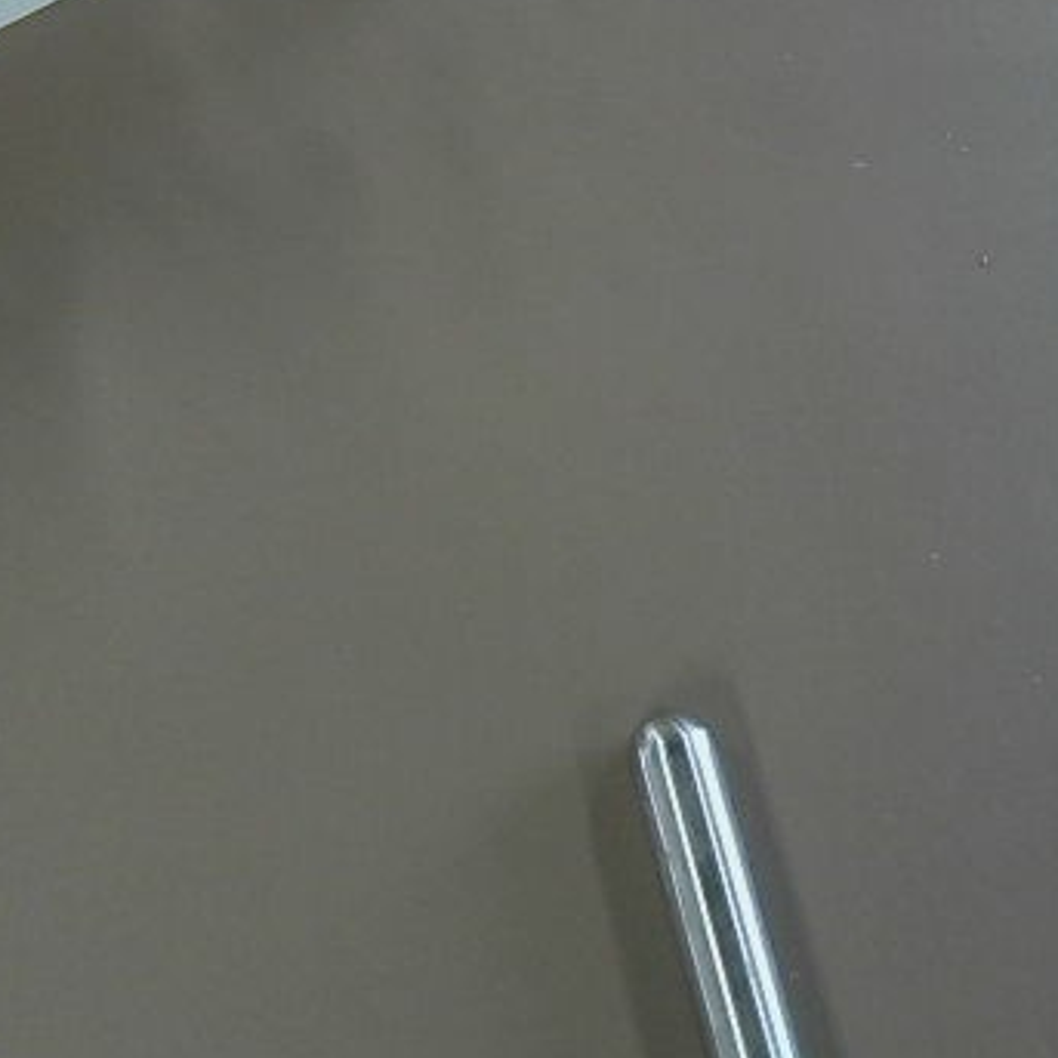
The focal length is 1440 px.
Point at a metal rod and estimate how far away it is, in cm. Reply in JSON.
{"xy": [695, 834], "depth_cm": 38.1}
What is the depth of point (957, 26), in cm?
46.7
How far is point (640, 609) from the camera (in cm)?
40.6
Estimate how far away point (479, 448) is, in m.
0.41
